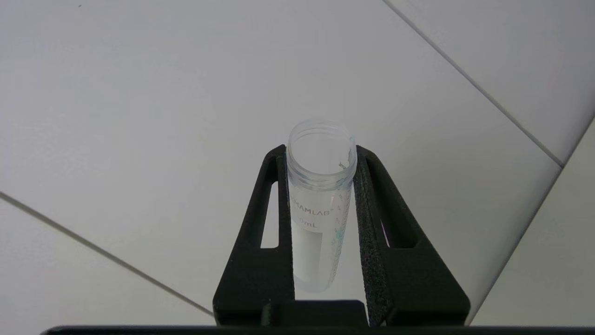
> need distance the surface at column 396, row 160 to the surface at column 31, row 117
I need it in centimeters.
40.7 centimeters
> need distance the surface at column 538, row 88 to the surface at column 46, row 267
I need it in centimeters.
63.8 centimeters
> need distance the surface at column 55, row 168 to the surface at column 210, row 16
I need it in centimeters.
23.5 centimeters
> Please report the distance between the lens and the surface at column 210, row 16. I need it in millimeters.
342 millimeters
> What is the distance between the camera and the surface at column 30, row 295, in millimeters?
305 millimeters
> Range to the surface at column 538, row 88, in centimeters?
41.1 centimeters
